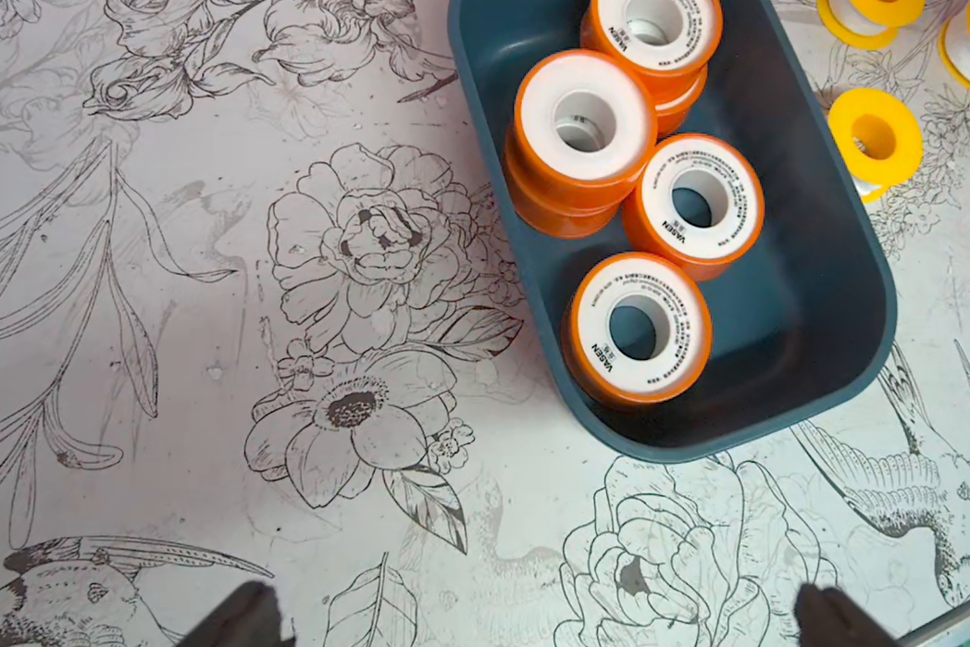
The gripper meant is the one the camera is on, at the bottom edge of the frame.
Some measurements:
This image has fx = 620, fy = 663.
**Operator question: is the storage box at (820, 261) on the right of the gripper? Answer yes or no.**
Yes

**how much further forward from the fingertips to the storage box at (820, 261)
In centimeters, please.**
22.3 centimeters

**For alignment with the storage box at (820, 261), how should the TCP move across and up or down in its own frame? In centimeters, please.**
14.1 centimeters right; 5.3 centimeters down

